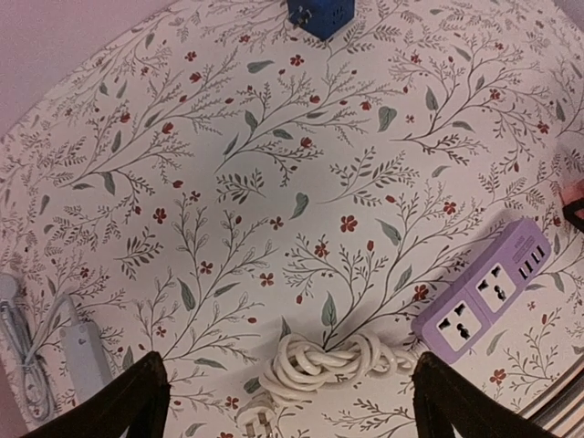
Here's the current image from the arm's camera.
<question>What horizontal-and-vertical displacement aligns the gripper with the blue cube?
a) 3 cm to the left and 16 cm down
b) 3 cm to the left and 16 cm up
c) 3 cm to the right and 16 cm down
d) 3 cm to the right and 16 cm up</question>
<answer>d)</answer>
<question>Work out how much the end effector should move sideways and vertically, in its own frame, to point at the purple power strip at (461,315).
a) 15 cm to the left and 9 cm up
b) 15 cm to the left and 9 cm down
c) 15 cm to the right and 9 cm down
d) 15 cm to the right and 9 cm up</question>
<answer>c)</answer>
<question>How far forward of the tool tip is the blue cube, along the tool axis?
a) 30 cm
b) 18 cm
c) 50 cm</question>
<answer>a)</answer>
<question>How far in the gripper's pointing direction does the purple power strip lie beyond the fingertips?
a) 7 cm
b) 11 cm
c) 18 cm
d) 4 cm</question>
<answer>b)</answer>
